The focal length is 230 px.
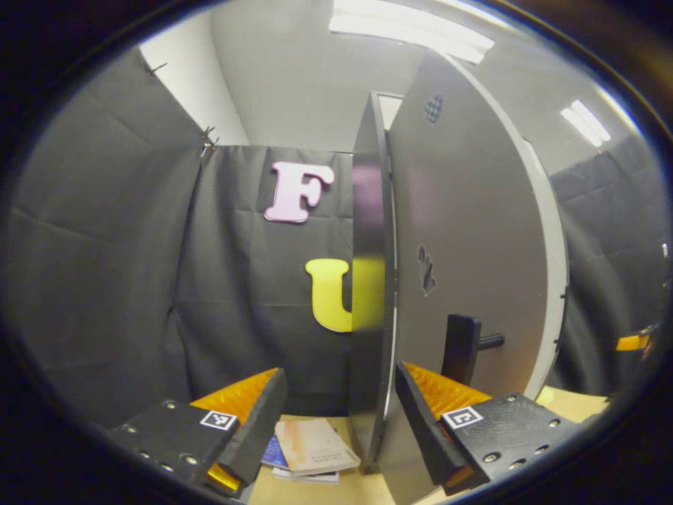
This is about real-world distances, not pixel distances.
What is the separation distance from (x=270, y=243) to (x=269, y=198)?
0.743 feet

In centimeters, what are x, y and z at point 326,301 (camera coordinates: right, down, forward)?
(-3.7, 20.7, 80.8)

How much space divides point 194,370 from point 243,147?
3.690ft

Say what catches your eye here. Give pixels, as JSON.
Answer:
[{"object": "wooden table", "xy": [368, 487]}]

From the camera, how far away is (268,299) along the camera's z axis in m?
0.777

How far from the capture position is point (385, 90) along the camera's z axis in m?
1.410

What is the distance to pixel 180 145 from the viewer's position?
0.666 m

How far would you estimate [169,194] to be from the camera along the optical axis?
640 millimetres

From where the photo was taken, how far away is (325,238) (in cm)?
89.6

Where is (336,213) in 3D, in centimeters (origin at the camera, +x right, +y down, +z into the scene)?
(0.2, -18.7, 93.2)

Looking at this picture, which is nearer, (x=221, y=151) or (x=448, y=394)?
(x=448, y=394)

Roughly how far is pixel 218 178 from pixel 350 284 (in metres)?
0.759

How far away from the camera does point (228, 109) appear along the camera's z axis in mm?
1358

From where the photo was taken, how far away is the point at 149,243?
1.789ft

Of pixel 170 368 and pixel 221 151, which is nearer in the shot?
pixel 170 368

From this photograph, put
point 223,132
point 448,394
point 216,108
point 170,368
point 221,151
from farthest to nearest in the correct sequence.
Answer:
point 223,132, point 216,108, point 221,151, point 170,368, point 448,394

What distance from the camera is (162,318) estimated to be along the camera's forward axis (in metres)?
0.556

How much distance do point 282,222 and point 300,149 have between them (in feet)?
1.491
